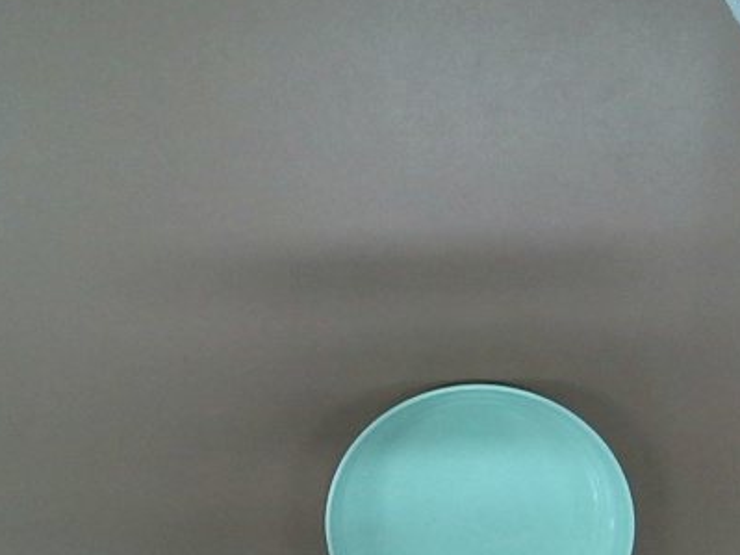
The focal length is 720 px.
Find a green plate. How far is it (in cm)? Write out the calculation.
Pixel: (479, 518)
Edges: (327, 524), (633, 524)
Apparent size = 633 − 327 = 306 px
Actual size ≈ 19.6 cm
Depth = focal length × actual size ÷ apparent size = 720 × 19.6 ÷ 306 = 46.1 cm
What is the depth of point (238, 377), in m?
0.465
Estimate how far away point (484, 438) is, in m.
0.462
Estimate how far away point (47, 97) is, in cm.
42.5
